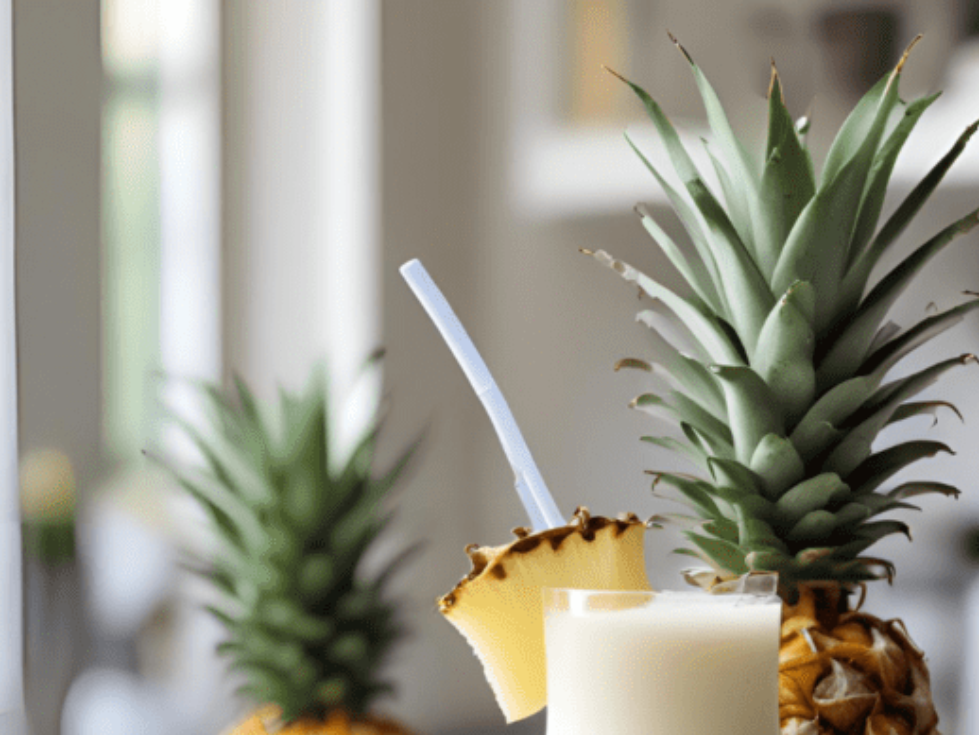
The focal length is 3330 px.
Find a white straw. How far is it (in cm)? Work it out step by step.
Location: (488, 397)
Edges: (412, 259), (556, 528)
Size in the image = √((556 − 412)² + (528 − 259)²) = 305 px
Physical size ≈ 9.6 cm
Distance from the camera = focal length × physical size / size in the image = 3330 × 9.6 / 305 = 104.8 cm
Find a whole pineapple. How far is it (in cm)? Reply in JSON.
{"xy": [815, 528], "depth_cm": 105.4}
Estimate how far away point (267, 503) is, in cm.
130.8
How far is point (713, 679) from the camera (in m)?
0.967
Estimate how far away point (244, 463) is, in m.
1.321
